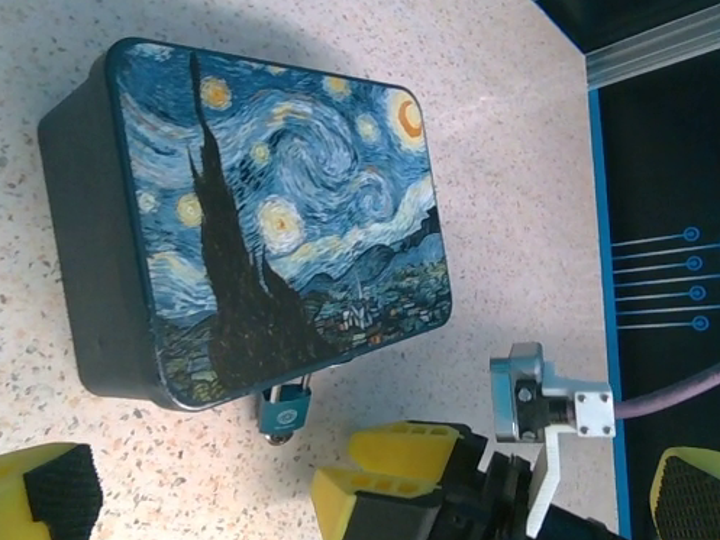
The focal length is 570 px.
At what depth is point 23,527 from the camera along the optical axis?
7.6cm

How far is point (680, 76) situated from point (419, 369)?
0.592 m

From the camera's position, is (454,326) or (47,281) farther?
(454,326)

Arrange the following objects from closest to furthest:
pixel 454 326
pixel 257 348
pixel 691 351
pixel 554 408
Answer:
1. pixel 257 348
2. pixel 554 408
3. pixel 454 326
4. pixel 691 351

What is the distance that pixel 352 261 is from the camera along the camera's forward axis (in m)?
0.254

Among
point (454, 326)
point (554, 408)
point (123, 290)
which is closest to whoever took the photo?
point (123, 290)

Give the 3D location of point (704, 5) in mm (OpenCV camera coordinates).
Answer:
(419, -322, 674)

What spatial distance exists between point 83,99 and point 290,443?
0.658 feet

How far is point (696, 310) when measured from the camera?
2.205 ft

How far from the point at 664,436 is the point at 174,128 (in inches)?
27.16

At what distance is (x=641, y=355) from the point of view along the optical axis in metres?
0.707

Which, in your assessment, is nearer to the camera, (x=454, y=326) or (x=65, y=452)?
(x=65, y=452)

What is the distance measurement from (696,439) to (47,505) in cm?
73.6

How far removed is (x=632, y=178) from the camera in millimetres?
750

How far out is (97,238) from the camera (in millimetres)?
198

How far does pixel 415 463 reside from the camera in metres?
0.318

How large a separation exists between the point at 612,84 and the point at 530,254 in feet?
1.260

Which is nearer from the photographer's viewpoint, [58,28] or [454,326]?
[58,28]

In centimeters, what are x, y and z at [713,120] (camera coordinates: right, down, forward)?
(43.9, -18.5, 69.0)

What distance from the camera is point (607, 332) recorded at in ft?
2.303

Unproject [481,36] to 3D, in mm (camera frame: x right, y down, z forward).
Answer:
(117, -223, 536)

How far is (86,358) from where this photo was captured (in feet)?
0.732

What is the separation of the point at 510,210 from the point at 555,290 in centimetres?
11.3
